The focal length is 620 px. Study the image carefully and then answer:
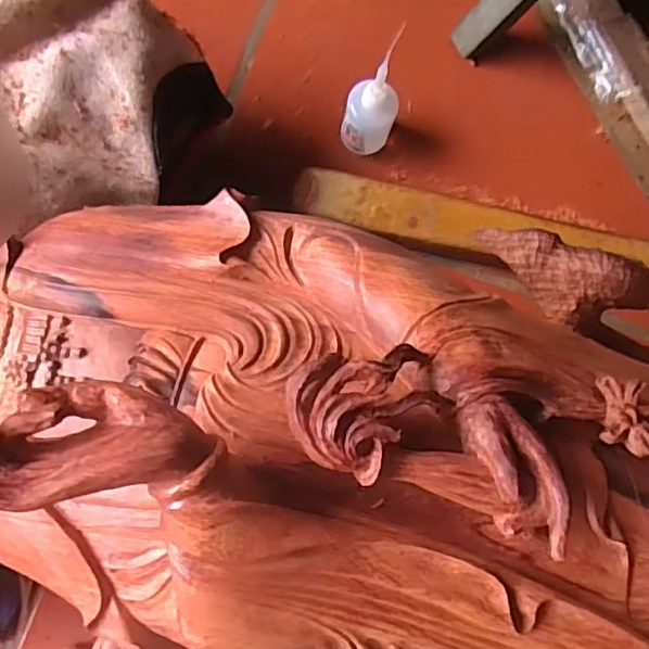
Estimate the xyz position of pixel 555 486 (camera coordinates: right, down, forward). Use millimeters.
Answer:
(67, 47, 180)

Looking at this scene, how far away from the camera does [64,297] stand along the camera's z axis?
21.1 centimetres

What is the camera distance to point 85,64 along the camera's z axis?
0.325m

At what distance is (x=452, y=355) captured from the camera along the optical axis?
0.625 feet

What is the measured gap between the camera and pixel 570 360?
0.708 feet

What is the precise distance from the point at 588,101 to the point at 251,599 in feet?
1.543

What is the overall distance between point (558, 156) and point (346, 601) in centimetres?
41.7

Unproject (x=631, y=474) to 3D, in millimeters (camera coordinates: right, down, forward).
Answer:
(107, 52, 218)

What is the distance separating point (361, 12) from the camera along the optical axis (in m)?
0.491

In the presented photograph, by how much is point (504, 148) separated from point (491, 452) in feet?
1.210

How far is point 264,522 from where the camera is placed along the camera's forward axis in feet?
0.524

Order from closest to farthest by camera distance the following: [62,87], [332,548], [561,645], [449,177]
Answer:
[332,548] → [561,645] → [62,87] → [449,177]

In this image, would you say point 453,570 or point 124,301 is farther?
point 124,301

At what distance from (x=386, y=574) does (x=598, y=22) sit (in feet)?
1.516

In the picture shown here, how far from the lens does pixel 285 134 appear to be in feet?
1.568

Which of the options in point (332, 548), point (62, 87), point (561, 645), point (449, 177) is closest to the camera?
point (332, 548)

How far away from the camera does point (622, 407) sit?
0.201m

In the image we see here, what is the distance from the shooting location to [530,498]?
18.4cm

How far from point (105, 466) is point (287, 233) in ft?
0.372

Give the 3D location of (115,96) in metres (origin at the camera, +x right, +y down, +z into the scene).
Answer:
(-0.111, -0.122, 0.332)

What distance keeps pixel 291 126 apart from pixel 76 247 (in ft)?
0.956

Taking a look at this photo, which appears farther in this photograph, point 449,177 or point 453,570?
point 449,177

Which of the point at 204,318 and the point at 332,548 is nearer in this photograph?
the point at 332,548
